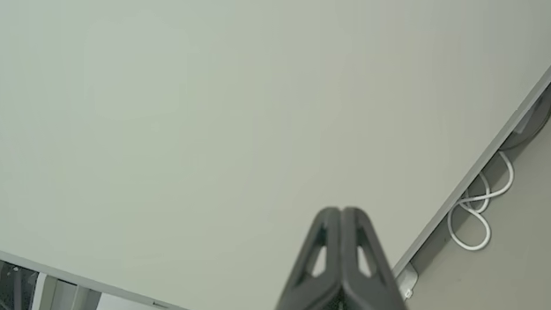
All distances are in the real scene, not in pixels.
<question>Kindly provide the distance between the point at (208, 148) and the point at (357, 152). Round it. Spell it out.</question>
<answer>Twenty-seven centimetres</answer>
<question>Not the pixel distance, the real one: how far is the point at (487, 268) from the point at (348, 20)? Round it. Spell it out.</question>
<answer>Fifty centimetres</answer>
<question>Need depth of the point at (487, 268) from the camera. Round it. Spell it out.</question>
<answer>Seventy-three centimetres</answer>
